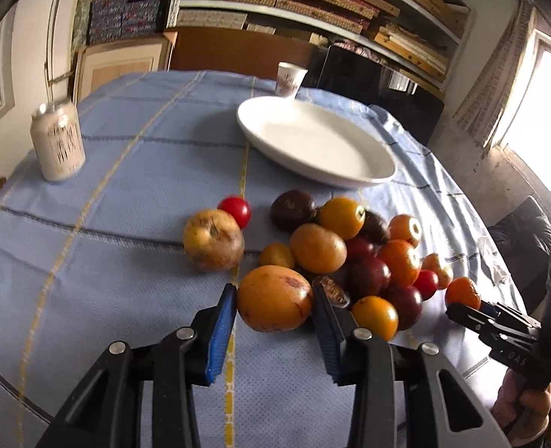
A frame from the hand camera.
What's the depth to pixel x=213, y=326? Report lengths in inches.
3.0
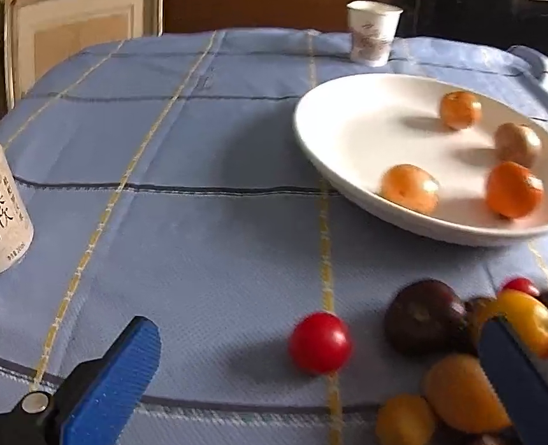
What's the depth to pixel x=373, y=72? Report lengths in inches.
19.5
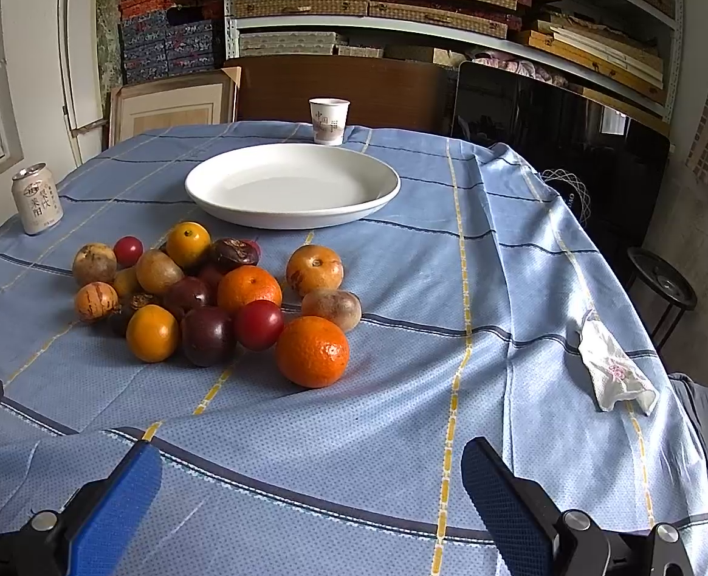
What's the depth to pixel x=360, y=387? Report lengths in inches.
8.9
